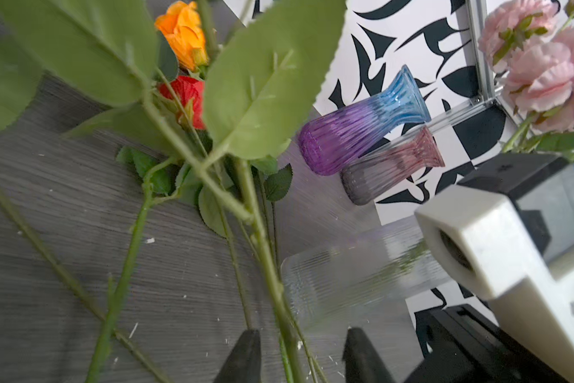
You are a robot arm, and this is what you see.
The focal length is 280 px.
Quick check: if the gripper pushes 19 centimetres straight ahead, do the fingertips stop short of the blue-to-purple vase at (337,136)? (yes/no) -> yes
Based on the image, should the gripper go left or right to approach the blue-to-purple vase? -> right
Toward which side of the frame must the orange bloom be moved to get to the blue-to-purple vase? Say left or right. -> right
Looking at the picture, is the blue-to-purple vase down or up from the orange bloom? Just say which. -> down
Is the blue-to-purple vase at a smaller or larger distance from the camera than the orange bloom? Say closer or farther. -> farther
